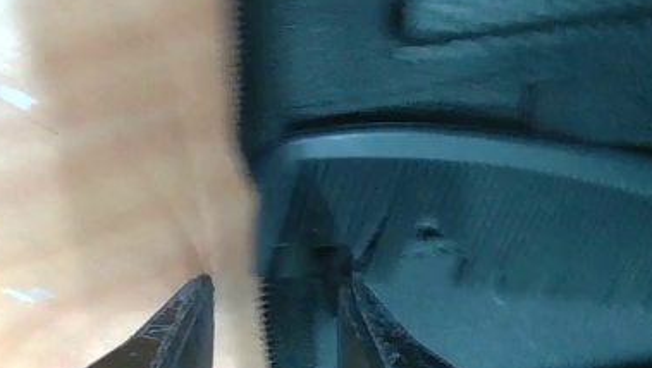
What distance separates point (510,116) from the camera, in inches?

roughly 5.7in

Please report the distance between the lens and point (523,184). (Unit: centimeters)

roughly 15.2cm

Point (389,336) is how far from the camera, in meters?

roughly 0.110m

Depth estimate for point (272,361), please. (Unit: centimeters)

roughly 15.7cm

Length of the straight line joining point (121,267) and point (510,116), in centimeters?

roughly 8.1cm

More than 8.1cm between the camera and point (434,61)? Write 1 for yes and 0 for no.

1

